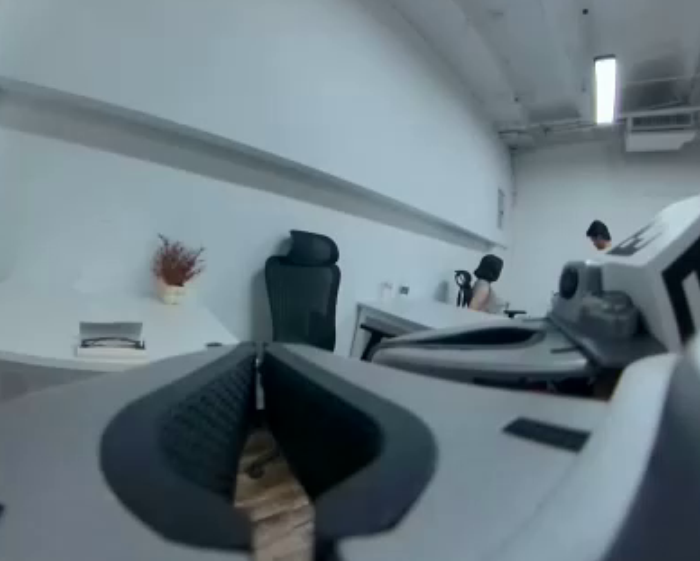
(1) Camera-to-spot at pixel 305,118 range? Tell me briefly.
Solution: It's about 1.16 m away.
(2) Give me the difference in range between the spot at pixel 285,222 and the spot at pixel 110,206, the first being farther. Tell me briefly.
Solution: Approximately 0.63 m.
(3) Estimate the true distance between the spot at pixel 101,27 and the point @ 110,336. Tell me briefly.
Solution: Around 1.07 m, point to point.
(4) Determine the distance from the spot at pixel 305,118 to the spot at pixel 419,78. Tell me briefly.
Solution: They're about 1.41 m apart.
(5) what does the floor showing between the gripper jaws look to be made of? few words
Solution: Wood or wood-look planks
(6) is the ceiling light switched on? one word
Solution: Yes
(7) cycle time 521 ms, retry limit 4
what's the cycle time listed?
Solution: The cycle time is 521 ms.
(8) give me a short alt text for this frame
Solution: Robot gripper view of a white office
